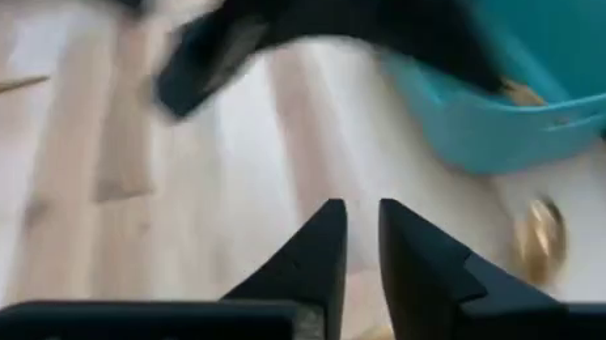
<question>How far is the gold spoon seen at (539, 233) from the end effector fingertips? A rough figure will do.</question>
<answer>20cm.</answer>
